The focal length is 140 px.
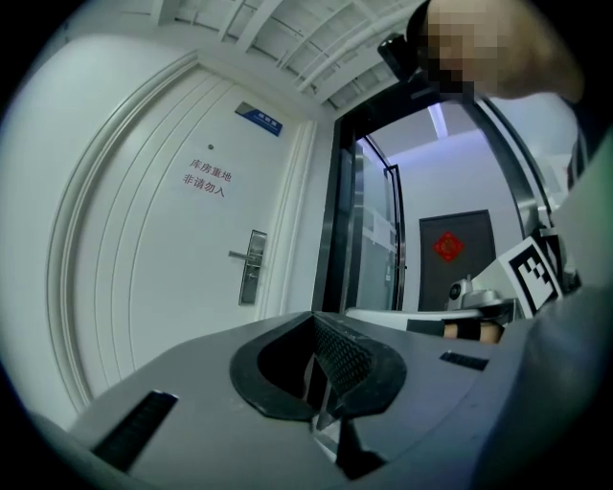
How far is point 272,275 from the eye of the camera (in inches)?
24.52

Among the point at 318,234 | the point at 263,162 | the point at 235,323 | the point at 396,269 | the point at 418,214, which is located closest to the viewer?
the point at 235,323

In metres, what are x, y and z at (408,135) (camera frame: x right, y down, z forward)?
(2.462, -2.654, 2.611)

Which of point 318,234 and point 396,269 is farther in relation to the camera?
point 396,269

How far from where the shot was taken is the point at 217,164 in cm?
52.8

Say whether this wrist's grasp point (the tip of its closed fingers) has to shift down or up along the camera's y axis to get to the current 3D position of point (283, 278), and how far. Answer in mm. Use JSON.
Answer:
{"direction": "down", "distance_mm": 103}

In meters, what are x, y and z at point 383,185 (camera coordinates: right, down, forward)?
(0.724, -0.560, 1.236)

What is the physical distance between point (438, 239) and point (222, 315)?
3.70 metres

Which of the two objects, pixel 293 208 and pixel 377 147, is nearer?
pixel 293 208

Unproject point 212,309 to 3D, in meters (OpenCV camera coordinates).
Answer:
(-0.371, 0.257, 0.473)

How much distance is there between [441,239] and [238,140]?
144.49 inches

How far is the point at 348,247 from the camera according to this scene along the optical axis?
0.72 m

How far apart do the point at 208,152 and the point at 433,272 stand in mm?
3693

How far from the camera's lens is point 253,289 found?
0.59 metres

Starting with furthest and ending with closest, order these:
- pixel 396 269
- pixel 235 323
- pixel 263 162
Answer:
pixel 396 269, pixel 263 162, pixel 235 323

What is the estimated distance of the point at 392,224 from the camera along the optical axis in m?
1.24

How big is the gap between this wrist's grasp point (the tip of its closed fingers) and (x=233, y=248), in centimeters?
54.9

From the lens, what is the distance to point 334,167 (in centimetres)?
96.0

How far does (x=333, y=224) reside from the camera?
808 mm

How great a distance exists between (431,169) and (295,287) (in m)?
4.09

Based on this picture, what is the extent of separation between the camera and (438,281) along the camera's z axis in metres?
2.27

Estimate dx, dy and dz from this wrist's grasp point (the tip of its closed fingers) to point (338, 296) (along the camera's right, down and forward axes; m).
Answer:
(0.147, 0.212, 0.583)

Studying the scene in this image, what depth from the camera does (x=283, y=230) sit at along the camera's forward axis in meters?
0.68

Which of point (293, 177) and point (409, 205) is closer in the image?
point (293, 177)

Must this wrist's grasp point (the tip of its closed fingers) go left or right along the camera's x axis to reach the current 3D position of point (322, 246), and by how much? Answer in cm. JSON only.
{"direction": "right", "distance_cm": 7.5}

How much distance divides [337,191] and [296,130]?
523 millimetres

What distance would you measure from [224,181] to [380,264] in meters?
1.07
